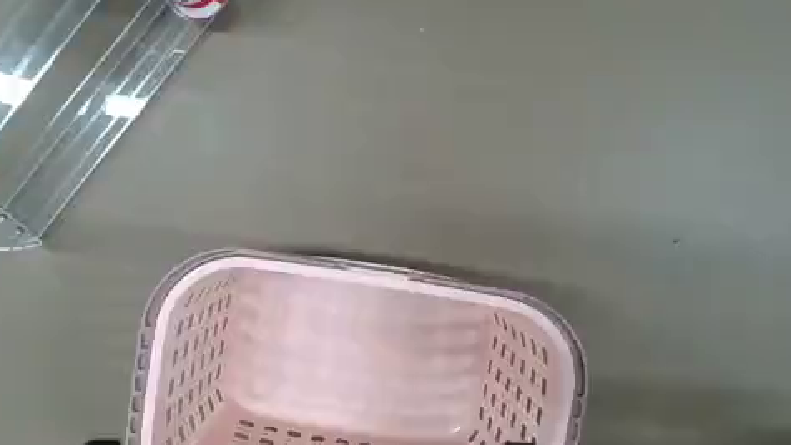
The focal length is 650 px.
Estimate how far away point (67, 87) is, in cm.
57.9
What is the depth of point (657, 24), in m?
0.571
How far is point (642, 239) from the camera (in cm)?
59.1
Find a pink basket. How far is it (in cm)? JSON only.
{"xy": [334, 404], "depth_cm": 60.6}
